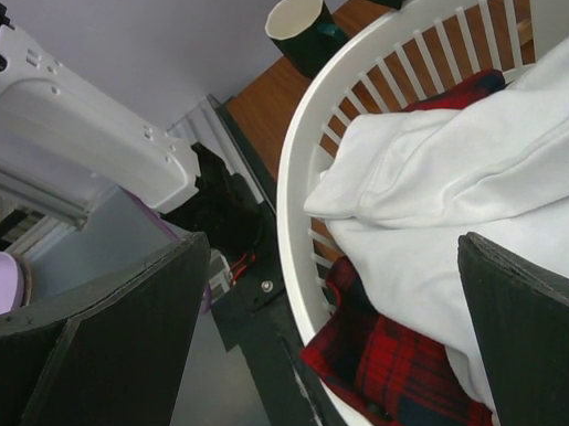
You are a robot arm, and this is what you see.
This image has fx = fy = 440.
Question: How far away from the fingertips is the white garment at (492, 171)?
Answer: The fingertips are 154 mm from the white garment at (492, 171).

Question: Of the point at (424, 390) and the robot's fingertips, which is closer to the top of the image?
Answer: The robot's fingertips are nearer the top of the image than the point at (424, 390).

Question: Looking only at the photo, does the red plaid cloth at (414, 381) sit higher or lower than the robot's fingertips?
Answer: The red plaid cloth at (414, 381) is lower in the photo.

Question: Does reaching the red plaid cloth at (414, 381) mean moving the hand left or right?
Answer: Confirmed: right.

